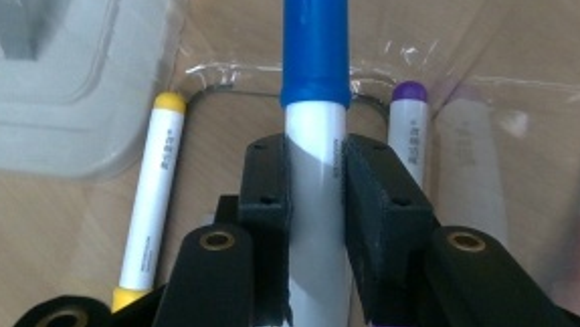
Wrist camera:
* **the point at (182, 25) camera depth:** 22.5 cm
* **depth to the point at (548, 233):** 18.2 cm
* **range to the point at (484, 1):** 20.3 cm
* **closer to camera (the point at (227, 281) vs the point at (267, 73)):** The point at (227, 281)
